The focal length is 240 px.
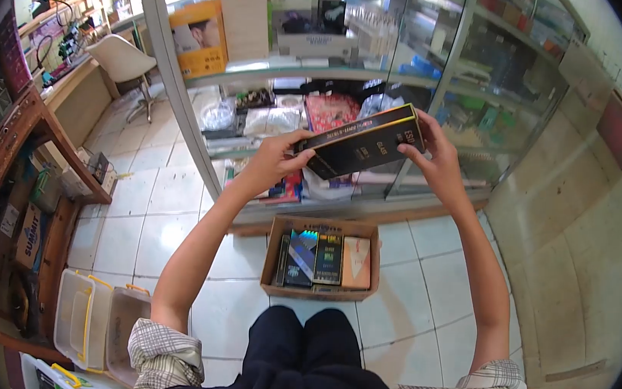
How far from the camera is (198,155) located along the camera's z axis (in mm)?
516

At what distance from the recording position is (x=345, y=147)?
320mm

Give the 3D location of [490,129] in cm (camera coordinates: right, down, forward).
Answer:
(70.8, -25.9, 69.6)

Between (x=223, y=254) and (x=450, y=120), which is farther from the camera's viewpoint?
(x=223, y=254)

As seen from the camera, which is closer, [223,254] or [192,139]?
[192,139]

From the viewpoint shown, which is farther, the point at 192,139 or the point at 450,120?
the point at 450,120

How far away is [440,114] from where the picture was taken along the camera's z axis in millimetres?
640

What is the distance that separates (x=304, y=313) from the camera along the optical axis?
2.326 feet

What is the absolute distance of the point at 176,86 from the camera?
361 mm

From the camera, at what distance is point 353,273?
2.433 feet

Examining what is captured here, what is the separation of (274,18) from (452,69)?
1.403 feet

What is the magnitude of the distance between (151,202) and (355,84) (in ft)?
3.51

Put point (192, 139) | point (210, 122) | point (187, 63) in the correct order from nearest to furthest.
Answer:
point (187, 63) < point (192, 139) < point (210, 122)

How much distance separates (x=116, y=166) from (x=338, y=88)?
1.51 metres

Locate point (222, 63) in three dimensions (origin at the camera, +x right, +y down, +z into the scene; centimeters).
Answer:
(-17.6, -26.2, 39.2)

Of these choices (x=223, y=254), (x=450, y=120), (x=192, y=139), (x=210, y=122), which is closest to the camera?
(x=192, y=139)

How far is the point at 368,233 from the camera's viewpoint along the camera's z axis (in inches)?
31.79

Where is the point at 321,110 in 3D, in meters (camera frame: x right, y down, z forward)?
(0.033, -0.251, 0.669)

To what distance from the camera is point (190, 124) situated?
44.7 cm

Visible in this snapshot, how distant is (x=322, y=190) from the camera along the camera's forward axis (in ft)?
2.65

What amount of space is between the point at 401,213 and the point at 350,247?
297mm

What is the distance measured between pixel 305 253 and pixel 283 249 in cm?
8.2

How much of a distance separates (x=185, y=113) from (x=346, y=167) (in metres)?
0.35
